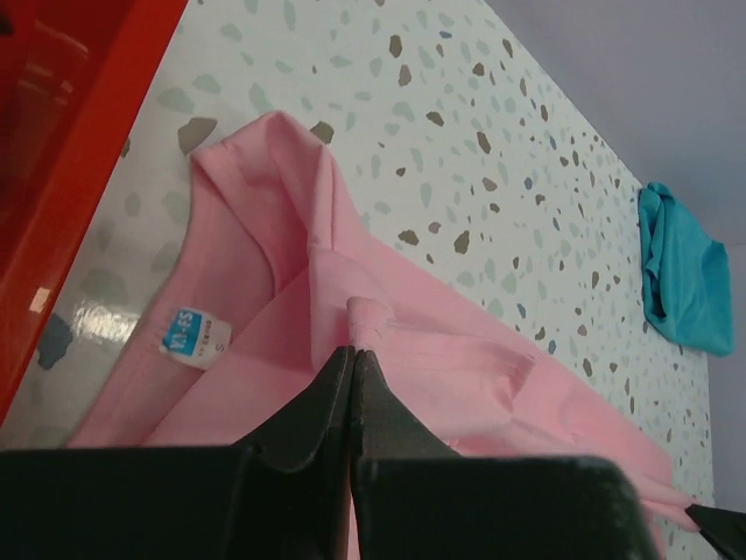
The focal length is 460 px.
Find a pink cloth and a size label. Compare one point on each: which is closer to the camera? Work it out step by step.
Pink cloth: pixel (281, 261), depth ≈ 23.6 cm
Size label: pixel (198, 337), depth ≈ 21.4 cm
Comparison: 21.4 < 23.6
Answer: size label
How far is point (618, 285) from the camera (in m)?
0.54
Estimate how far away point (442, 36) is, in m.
0.38
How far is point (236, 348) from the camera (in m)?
0.22
